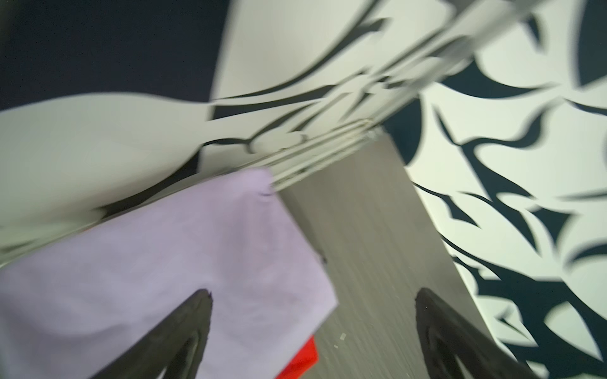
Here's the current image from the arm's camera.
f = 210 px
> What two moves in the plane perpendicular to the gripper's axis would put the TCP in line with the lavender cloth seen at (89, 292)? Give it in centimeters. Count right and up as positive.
[-16.8, -5.6]
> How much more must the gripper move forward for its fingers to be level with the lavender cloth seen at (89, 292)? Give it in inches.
2.0
